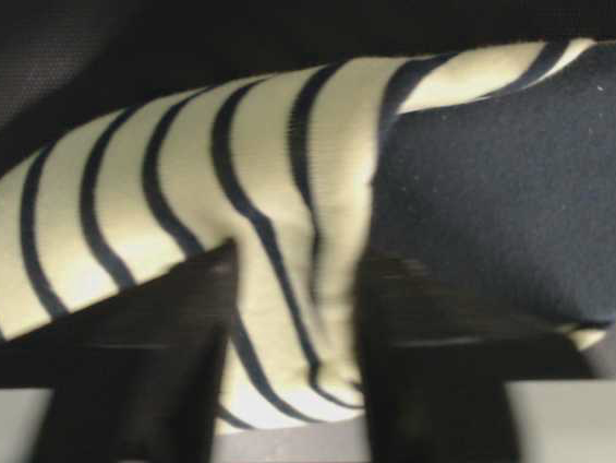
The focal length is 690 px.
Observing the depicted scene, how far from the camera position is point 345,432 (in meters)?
0.236

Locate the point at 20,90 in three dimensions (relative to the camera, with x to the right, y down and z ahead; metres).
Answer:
(-0.080, -0.039, 0.191)

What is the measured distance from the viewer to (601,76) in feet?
0.560

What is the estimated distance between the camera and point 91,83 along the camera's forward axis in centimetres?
19.0

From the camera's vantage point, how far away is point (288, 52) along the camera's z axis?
0.184 m

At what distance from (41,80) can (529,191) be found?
0.449 feet

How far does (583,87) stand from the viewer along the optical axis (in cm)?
17.2

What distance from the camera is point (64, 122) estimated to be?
0.637ft

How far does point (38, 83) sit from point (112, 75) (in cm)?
2.1

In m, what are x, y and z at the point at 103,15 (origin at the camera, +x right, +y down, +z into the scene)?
(-0.054, -0.057, 0.182)

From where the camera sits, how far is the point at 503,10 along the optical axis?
17.9 cm

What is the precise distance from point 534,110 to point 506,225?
31 millimetres

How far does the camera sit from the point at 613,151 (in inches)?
7.04

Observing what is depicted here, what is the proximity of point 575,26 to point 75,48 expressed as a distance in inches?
5.23

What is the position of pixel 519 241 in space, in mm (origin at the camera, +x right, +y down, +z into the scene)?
(58, 3, 190)

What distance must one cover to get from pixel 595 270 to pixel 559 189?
24mm

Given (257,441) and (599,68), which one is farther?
(257,441)

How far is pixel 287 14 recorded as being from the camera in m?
0.181
